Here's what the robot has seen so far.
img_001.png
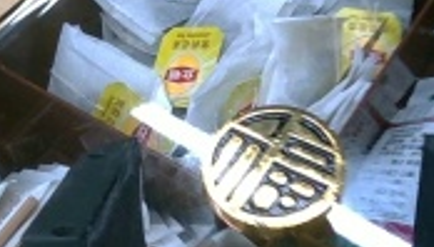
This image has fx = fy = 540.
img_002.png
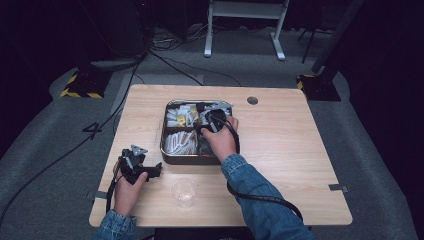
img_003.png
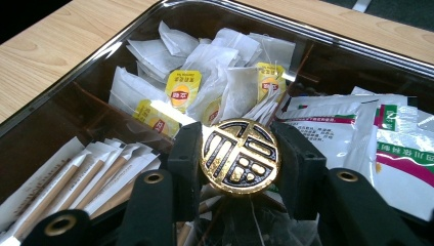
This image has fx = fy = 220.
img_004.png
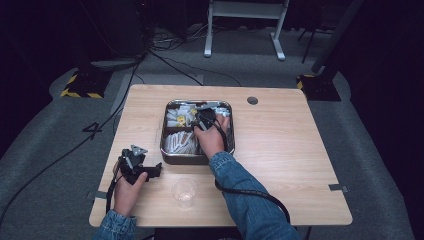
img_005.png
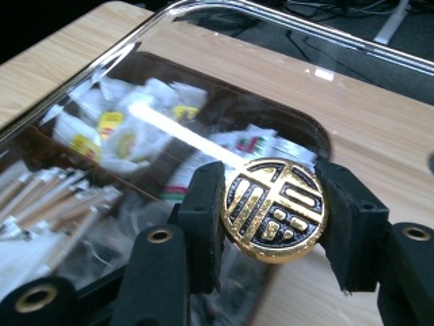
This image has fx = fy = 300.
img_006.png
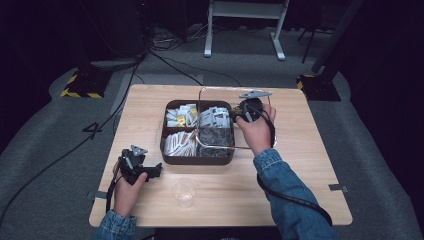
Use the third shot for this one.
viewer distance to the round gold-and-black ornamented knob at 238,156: 0.087 metres
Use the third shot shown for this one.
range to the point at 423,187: 0.116 metres
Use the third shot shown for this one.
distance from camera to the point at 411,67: 0.146 metres
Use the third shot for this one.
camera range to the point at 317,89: 0.191 metres
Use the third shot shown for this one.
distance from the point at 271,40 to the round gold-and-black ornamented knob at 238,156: 0.126 metres
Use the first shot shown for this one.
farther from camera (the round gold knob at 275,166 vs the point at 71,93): the point at 71,93
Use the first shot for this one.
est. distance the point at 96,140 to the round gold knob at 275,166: 0.089 metres
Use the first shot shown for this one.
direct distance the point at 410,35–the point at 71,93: 0.124 metres
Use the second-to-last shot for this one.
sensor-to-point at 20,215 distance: 0.242 metres
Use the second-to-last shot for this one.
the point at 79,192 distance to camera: 0.243 metres
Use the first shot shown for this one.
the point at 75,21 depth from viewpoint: 0.215 metres
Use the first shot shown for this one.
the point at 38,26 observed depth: 0.207 metres
